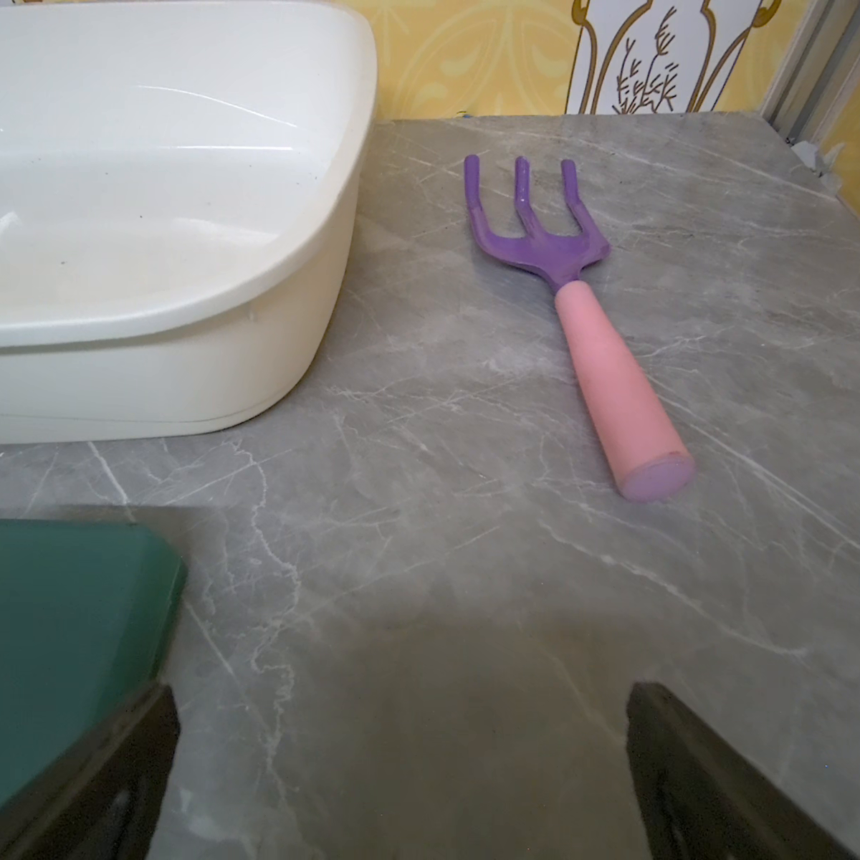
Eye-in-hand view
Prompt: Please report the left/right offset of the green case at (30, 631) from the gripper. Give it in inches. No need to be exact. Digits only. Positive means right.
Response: -4

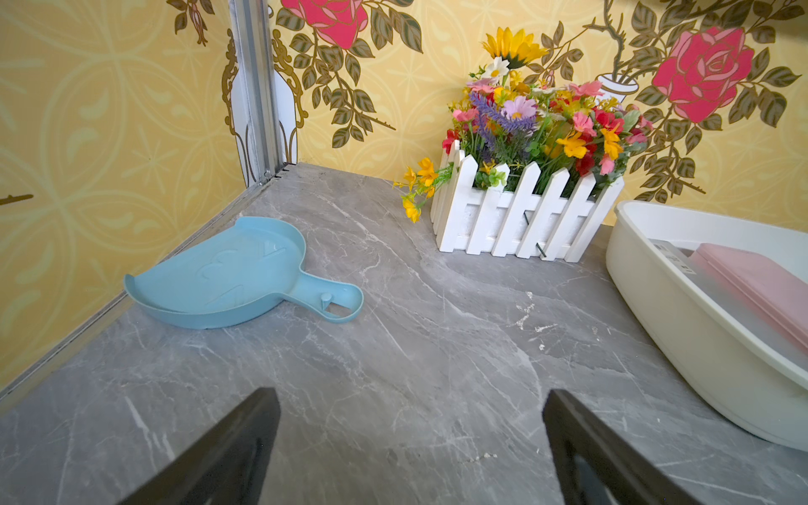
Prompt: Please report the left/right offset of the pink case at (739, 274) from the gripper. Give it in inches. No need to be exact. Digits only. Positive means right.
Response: 15

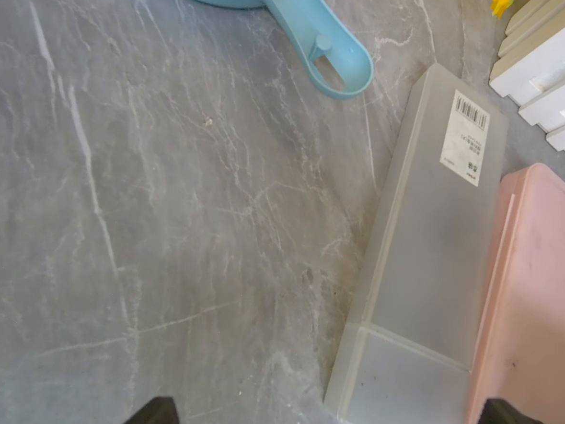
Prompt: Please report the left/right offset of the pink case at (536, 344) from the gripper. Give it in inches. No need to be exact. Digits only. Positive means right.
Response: 5

